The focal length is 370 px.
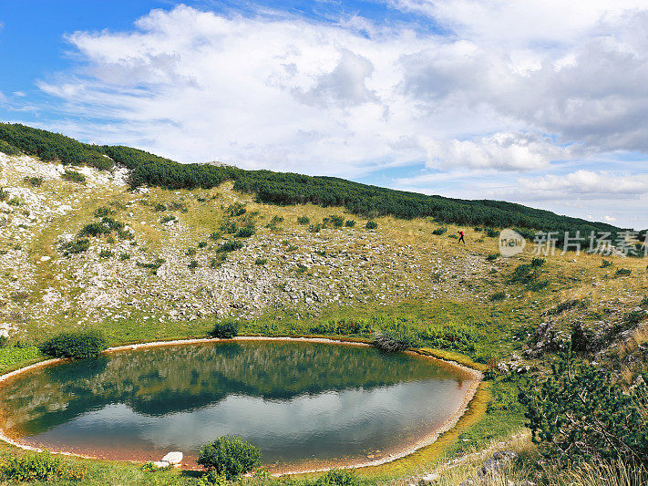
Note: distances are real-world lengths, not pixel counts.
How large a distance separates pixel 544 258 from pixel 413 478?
122ft

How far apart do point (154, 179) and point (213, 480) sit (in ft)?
189

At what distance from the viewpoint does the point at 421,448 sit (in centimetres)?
1669

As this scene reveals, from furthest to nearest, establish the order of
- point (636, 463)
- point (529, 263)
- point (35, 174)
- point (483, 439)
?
point (35, 174) → point (529, 263) → point (483, 439) → point (636, 463)

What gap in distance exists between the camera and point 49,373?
27.3 metres

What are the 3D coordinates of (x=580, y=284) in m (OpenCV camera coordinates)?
(24.40, 4.01, 34.11)

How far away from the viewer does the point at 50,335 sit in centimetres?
3193

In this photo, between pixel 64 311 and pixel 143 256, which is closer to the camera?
pixel 64 311

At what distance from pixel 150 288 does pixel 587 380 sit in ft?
133

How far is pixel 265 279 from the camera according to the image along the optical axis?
43.5 metres

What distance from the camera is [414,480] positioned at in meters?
12.4

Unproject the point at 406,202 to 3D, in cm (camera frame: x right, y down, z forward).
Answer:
(1551, -752, 6863)

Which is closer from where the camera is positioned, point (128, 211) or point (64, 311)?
point (64, 311)

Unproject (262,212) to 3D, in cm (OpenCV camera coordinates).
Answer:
(-944, -466, 5752)

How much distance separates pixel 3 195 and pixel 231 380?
39888 millimetres

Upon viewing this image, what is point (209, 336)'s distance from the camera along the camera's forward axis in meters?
35.6

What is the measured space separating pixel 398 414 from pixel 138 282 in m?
32.3

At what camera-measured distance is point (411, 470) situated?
14.4 m

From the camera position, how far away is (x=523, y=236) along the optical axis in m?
50.5

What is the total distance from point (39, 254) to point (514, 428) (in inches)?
1831

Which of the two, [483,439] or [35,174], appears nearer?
[483,439]

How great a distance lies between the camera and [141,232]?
4901cm

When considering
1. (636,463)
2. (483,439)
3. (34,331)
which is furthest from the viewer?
(34,331)
